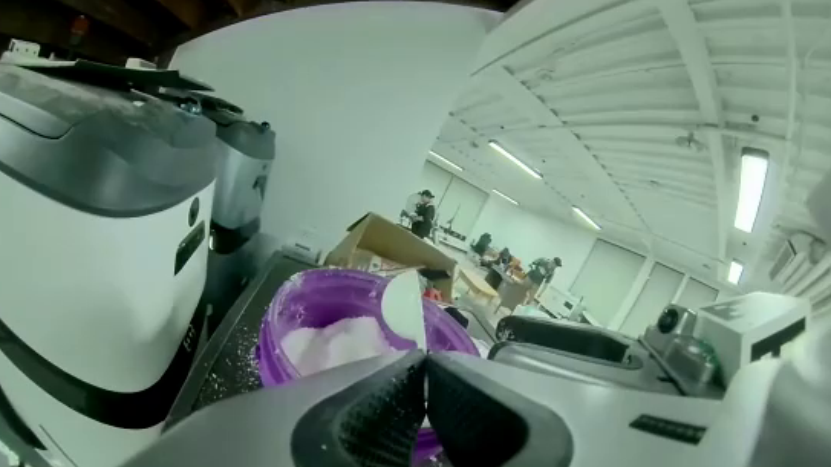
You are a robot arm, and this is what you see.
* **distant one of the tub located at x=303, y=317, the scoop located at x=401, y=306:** The tub
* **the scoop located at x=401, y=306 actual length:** 4.2 centimeters
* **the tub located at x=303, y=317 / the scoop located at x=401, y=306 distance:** 11.4 centimeters
